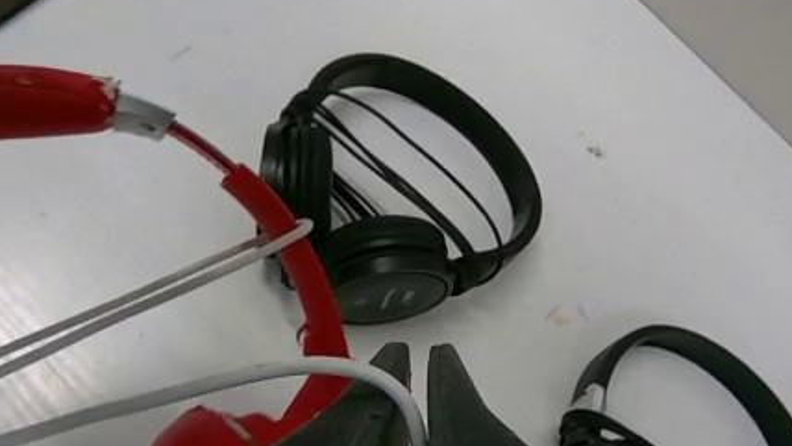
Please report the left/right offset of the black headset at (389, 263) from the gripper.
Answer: About 2.1 centimetres left.
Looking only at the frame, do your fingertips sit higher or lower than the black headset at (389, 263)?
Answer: In the frame, the fingertips appear lower than the black headset at (389, 263).
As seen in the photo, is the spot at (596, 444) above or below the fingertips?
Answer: In the photo, the spot at (596, 444) is below the fingertips.
